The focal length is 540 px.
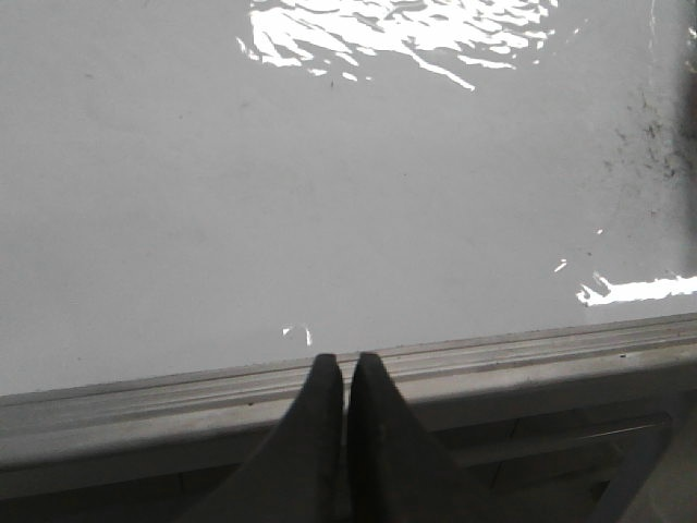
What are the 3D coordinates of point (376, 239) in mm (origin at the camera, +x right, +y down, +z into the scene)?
(9, 0, 174)

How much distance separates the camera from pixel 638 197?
19.5 cm

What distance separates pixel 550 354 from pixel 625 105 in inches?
3.76

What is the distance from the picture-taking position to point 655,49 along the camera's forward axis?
20.4cm

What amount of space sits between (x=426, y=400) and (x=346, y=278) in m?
0.045

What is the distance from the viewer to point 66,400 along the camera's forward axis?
0.499 ft

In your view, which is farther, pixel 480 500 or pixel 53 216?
pixel 53 216

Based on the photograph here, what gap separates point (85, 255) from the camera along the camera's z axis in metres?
0.156

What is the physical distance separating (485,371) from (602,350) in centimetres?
4.3

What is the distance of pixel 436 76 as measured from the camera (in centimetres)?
18.3

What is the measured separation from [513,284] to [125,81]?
0.139 meters

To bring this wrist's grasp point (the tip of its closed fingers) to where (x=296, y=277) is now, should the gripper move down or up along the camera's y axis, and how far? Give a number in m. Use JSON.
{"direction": "up", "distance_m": 0.021}

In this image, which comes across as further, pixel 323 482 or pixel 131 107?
pixel 131 107

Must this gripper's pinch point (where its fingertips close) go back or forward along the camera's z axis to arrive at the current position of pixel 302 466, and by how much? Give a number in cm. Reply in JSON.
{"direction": "back", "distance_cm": 4.4}

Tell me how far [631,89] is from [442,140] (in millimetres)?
77

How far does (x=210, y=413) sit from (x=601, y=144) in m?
0.160

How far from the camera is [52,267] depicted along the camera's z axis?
0.154 m

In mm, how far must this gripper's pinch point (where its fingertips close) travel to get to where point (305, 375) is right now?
50

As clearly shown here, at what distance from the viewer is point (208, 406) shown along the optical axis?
0.158 m

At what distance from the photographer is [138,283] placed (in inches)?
6.25

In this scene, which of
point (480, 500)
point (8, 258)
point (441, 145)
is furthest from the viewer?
point (441, 145)

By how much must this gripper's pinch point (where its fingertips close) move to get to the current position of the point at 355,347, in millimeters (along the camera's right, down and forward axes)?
(2, 1, 53)

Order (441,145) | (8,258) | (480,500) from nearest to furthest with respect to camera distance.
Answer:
1. (480,500)
2. (8,258)
3. (441,145)

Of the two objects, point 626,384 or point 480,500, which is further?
point 626,384

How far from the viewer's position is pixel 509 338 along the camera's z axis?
179 millimetres

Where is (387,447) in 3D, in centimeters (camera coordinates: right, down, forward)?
(0.5, 3.0, 7.8)

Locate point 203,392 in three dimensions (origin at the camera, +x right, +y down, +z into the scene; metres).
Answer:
(-0.043, 0.045, 0.158)
